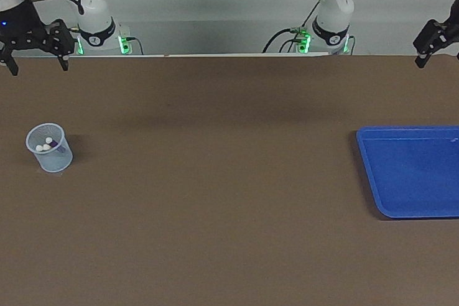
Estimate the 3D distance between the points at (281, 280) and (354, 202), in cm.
27.4
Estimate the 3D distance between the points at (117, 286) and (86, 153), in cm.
36.4
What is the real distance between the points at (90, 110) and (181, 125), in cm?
27.2
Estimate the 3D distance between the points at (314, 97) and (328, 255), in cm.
47.2
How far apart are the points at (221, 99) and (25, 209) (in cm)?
59.3
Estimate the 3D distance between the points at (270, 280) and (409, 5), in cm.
164.5
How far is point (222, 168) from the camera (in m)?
1.00
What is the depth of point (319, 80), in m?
1.19
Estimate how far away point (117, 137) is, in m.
1.05
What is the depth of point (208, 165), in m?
1.01
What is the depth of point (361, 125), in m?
1.07
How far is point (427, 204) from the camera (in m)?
0.95
